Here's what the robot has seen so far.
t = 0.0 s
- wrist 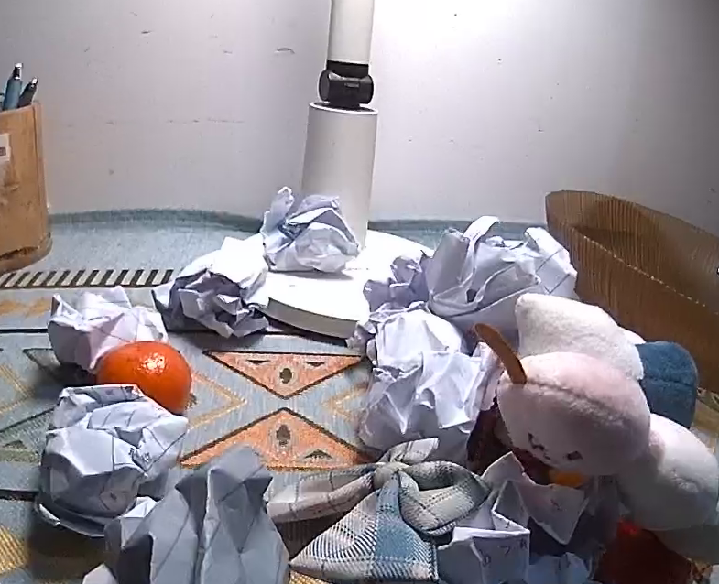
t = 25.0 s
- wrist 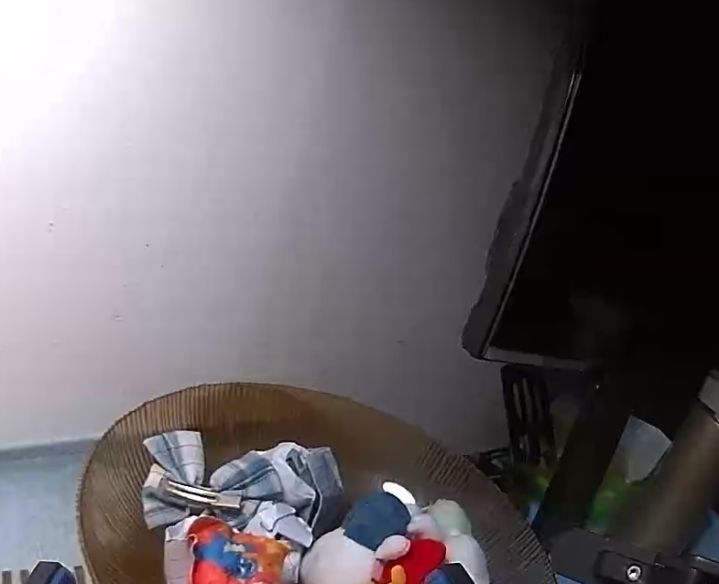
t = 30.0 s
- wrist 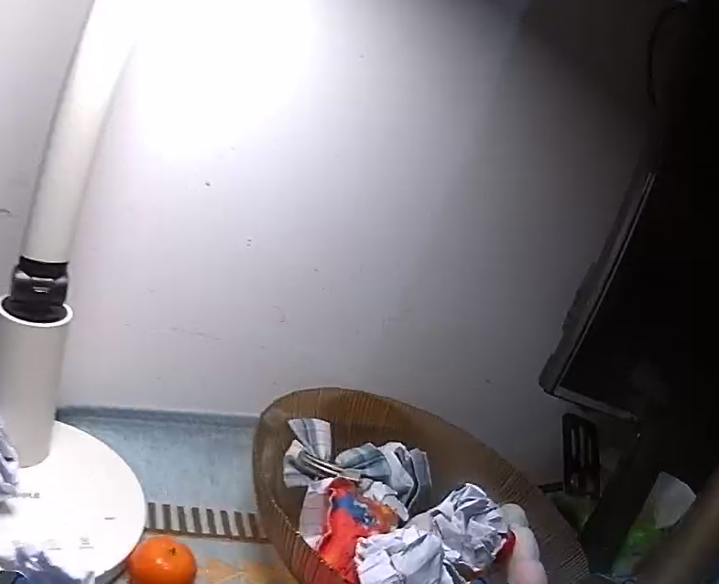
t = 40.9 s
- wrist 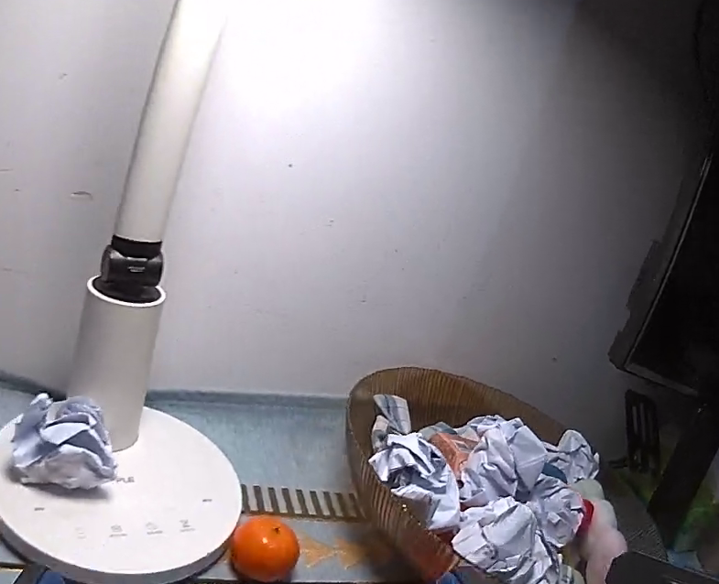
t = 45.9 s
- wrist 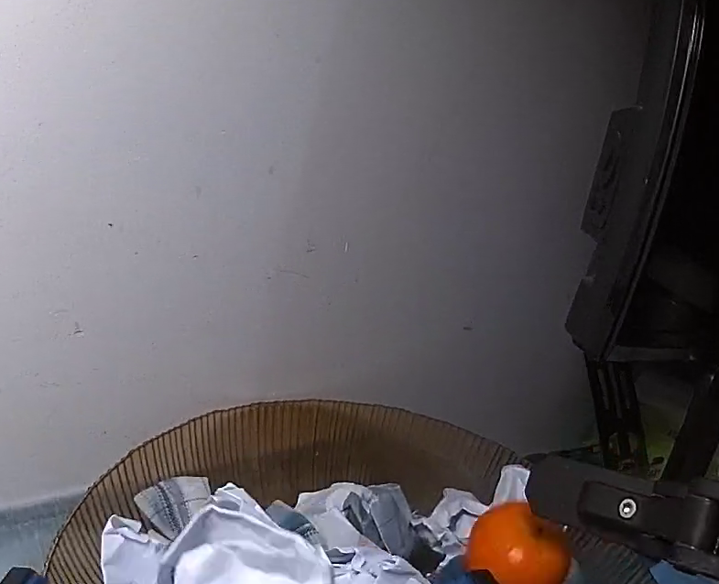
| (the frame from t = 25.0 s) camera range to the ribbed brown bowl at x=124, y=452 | 283 millimetres. |
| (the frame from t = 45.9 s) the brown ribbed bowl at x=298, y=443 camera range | 279 millimetres. |
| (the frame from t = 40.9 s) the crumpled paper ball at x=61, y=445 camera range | 247 millimetres. |
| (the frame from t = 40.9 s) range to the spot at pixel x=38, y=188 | 316 millimetres. |
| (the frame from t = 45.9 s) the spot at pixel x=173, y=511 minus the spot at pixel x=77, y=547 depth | 51 millimetres. |
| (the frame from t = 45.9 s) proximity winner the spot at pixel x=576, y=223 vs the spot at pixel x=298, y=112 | The spot at pixel x=298, y=112. |
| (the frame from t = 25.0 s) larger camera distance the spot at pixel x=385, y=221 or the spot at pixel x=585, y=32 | The spot at pixel x=385, y=221. |
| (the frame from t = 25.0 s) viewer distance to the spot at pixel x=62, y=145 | 255 millimetres. |
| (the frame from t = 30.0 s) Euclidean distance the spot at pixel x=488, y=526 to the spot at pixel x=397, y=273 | 209 millimetres. |
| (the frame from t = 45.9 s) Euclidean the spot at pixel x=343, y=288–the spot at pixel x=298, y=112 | 89 millimetres. |
